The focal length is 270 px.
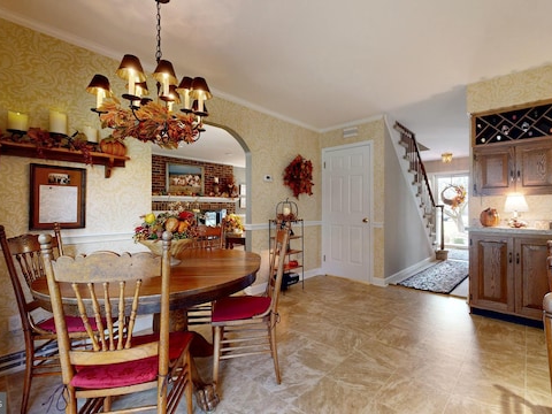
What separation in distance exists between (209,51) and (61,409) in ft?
9.29

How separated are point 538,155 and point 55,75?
455 centimetres

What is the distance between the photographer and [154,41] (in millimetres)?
2480

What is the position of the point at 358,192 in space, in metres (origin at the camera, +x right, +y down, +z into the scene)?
(1.38, -0.24, 4.26)

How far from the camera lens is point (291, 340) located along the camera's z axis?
239 centimetres

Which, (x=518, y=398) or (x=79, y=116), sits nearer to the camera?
(x=518, y=398)

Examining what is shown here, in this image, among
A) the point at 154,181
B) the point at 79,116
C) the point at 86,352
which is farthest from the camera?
the point at 154,181

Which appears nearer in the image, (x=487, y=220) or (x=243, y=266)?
(x=243, y=266)

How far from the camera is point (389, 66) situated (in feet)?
8.61

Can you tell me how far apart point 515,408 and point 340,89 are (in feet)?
10.6

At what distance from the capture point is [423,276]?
4256 mm

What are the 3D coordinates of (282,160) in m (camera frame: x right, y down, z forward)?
(0.14, -0.73, 4.23)

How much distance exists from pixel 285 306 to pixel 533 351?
7.68 ft

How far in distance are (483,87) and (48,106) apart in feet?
13.8

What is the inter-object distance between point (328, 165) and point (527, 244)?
3009 millimetres

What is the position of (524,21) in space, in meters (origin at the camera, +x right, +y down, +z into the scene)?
(1.93, -1.44, 1.85)

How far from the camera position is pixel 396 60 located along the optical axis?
8.24ft

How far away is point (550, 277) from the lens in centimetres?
90

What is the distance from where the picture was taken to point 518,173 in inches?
101

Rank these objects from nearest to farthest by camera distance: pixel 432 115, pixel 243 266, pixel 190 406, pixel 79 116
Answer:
pixel 190 406
pixel 243 266
pixel 79 116
pixel 432 115

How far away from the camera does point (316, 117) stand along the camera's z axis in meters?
4.24

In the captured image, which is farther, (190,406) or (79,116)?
(79,116)

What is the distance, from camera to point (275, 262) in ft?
6.96
